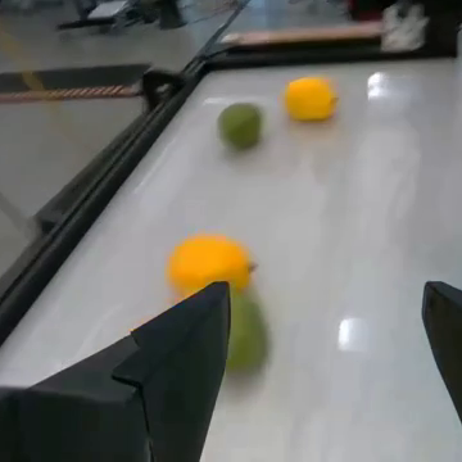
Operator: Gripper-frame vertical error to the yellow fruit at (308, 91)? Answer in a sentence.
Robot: The gripper should go 4.8 centimeters up.
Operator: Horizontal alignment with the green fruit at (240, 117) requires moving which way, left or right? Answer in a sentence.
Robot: I'd say left.
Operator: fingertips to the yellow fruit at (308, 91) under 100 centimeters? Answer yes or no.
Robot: Yes
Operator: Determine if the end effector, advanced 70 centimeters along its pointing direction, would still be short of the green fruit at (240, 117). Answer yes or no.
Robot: No
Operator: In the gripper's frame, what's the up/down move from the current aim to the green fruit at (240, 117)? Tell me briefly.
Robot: 2.1 centimeters up relative to the gripper axis.
